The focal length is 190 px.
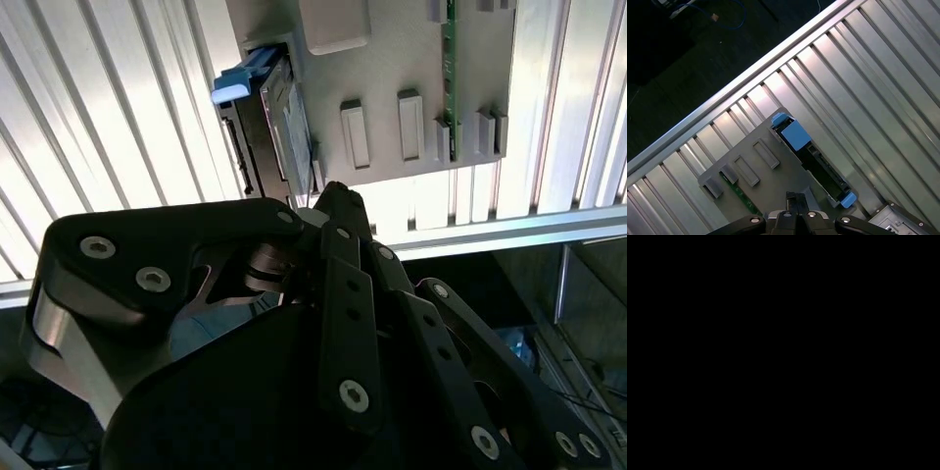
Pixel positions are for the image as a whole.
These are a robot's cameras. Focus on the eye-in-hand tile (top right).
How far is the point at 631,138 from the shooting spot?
46.77 inches

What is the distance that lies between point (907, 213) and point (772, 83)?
31.0cm

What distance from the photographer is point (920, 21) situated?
1.207 ft

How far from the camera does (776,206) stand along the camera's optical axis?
0.341 meters

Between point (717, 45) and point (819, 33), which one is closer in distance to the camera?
point (819, 33)

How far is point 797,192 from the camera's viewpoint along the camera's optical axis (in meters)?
0.343

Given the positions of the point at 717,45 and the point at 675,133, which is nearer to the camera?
the point at 675,133

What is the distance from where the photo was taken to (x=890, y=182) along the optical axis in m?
0.355

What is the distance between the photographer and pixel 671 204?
1.143 feet

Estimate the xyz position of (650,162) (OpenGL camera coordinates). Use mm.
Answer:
(-246, -79, -354)

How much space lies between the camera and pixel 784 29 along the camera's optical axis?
48.09 inches

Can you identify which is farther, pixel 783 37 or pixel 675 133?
pixel 783 37

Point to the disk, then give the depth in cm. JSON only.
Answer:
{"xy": [817, 161], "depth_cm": 20.3}

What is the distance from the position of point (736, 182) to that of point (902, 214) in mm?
279

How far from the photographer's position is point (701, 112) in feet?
1.174

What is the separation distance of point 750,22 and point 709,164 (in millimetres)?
1121

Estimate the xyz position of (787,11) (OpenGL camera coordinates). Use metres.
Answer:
(0.025, 0.691, -1.230)

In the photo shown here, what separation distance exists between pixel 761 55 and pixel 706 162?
38.65 inches
